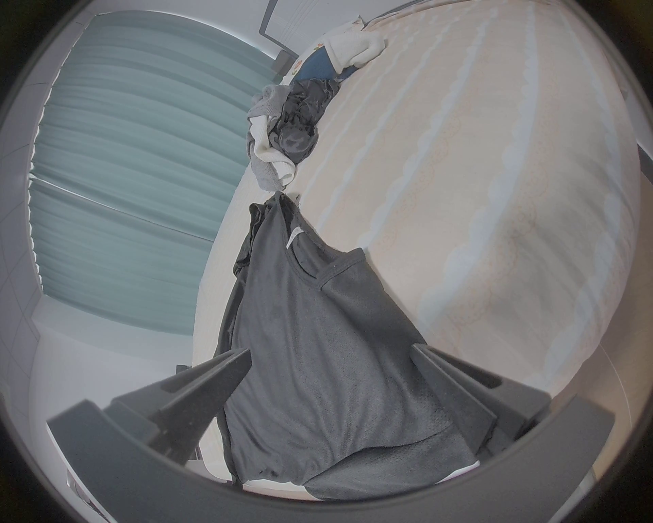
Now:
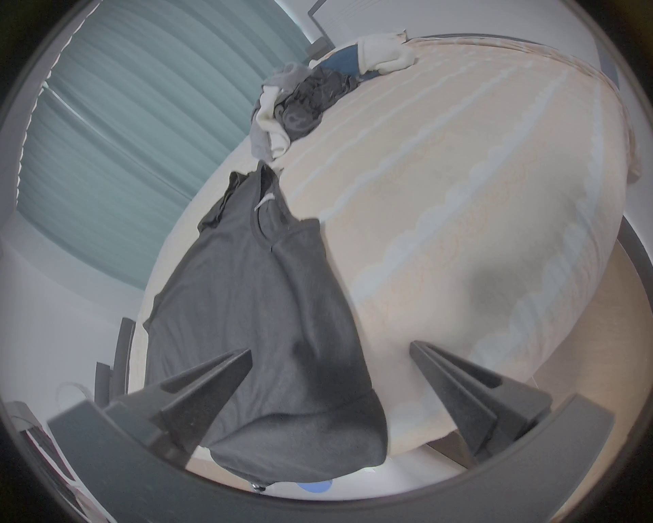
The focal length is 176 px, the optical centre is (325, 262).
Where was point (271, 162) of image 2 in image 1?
[284, 191]
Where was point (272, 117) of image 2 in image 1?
[270, 147]
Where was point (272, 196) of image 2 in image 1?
[300, 230]
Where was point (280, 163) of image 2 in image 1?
[293, 189]
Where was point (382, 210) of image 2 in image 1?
[427, 225]
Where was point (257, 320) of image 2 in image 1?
[327, 362]
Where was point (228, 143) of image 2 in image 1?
[230, 179]
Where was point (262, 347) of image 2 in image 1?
[341, 388]
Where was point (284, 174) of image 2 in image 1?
[303, 201]
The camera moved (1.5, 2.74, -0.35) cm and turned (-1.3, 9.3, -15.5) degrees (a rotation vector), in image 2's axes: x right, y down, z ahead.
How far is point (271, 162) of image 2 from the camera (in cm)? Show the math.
Match in image 1: (284, 191)
Lens distortion: too large to triangulate
Estimated depth ~ 32.3 cm
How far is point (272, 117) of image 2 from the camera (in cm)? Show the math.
Match in image 1: (270, 147)
Lens distortion: too large to triangulate
Estimated depth ~ 28.1 cm
